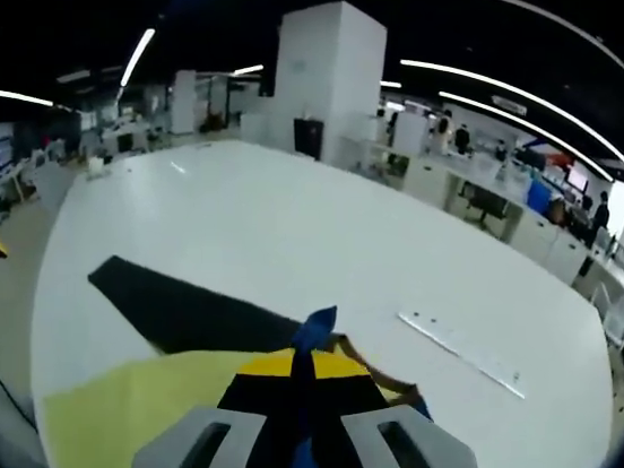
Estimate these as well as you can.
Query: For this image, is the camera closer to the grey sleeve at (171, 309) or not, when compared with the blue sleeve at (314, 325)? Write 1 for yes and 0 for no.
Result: 0
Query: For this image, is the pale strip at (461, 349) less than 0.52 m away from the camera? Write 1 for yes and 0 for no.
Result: 1
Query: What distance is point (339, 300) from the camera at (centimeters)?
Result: 37.4 cm
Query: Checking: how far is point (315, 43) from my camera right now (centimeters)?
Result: 219.7 cm
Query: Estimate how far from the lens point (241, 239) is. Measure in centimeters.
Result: 49.6 cm
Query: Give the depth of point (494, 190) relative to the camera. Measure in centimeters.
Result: 156.9 cm
